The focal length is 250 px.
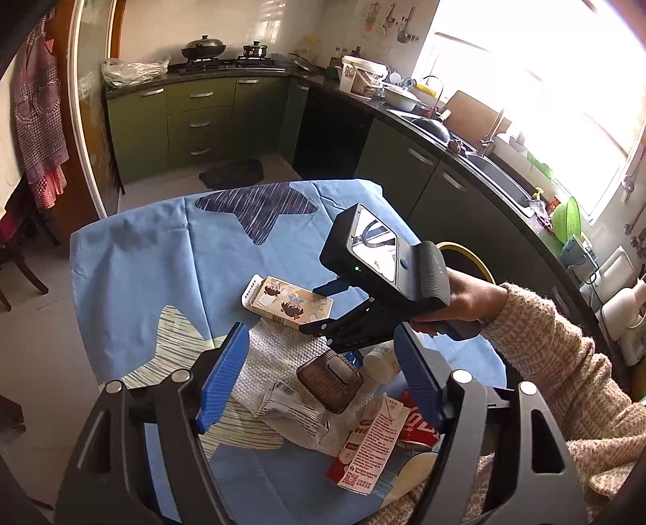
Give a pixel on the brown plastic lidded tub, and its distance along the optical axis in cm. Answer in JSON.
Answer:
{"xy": [329, 380], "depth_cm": 23.7}

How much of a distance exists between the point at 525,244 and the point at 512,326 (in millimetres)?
654

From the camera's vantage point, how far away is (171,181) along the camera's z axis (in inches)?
59.46

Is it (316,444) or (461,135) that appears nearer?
(316,444)

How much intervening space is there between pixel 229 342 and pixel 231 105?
69.49 inches

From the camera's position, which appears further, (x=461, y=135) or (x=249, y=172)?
(x=249, y=172)

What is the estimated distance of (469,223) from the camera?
2.651 feet

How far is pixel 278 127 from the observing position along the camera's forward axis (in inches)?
66.97

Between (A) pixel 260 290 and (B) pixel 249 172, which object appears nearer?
(A) pixel 260 290

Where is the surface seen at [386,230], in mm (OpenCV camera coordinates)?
(67, -34, 246)

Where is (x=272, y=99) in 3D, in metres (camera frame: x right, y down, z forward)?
(-0.349, -1.173, 1.474)

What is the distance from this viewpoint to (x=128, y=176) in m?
1.274

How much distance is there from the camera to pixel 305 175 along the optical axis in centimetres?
165.6

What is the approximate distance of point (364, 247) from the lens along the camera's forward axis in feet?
0.680

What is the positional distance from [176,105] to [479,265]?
1.768 metres

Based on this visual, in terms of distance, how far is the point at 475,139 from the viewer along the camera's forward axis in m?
1.028

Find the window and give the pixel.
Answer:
(565, 81)

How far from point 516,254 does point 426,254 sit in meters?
0.711

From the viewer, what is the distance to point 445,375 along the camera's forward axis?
7.8 centimetres
